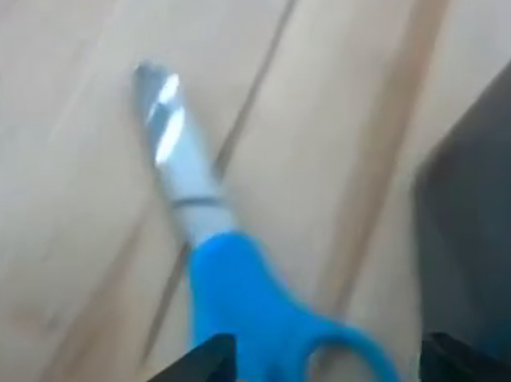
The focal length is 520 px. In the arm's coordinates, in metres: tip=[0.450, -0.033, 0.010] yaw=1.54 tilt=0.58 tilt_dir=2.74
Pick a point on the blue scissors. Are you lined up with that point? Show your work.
Blue scissors: at (244, 306)
Where the gripper would land: (307, 354)
Gap right in the picture ~ -0.016 m
Gap up in the picture ~ 0.012 m
Picture right, in the arm's axes = (cos(yaw), sin(yaw)) = (cos(1.54), sin(1.54)) = (0.031, 1.000)
Picture up, in the arm's axes = (-sin(yaw), cos(yaw)) = (-1.000, 0.031)
Move = gap right * picture right + gap up * picture up = -0.016 * (0.031, 1.000) + 0.012 * (-1.000, 0.031) = (-0.012, -0.016) m
New position = tip + move = (0.450, -0.033) + (-0.012, -0.016) = (0.438, -0.049) m
Length of the move = sqrt((-0.012)**2 + (-0.016)**2) = 0.02000 m
Lined up (within 0.02 m)? 0.02000 >= 0.02, so no
